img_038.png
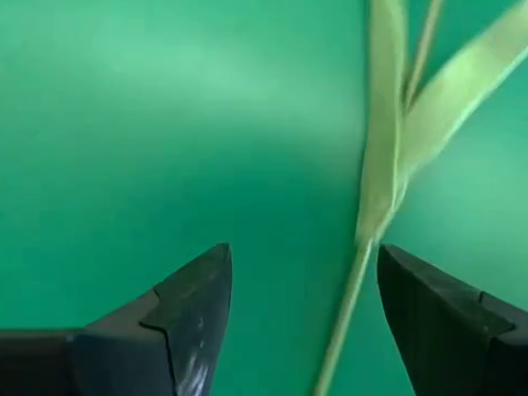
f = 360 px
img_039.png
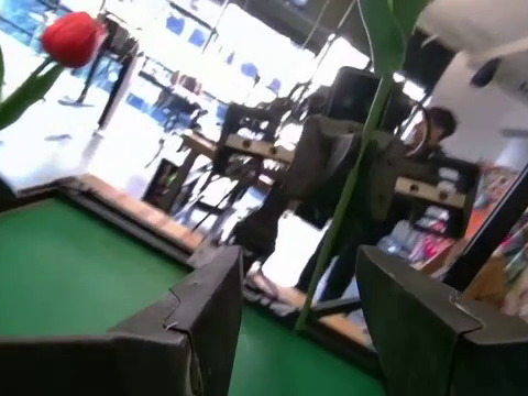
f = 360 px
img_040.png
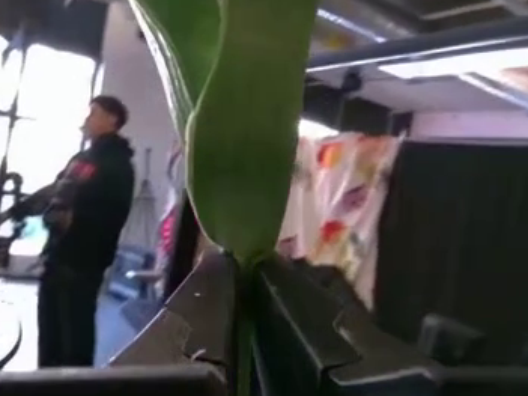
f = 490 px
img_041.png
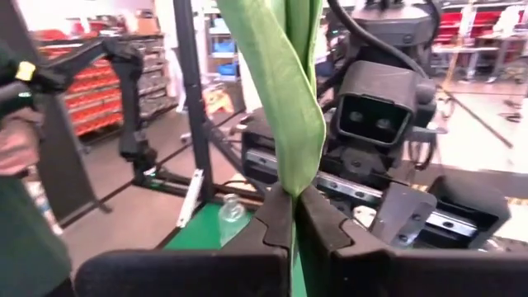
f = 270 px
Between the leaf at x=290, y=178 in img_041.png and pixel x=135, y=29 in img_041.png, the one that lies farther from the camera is pixel x=135, y=29 in img_041.png.
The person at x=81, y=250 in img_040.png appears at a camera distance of 251 cm.
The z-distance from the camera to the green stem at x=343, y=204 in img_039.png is 21 cm.
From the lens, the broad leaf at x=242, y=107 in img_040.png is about 10 cm away.
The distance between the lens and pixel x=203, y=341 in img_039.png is 6 cm.
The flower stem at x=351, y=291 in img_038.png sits 14 cm from the camera.
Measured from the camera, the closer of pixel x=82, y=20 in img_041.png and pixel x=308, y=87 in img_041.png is pixel x=308, y=87 in img_041.png.
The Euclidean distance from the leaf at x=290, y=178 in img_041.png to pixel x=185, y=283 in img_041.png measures 6 cm.
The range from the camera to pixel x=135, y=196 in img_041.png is 225 cm.
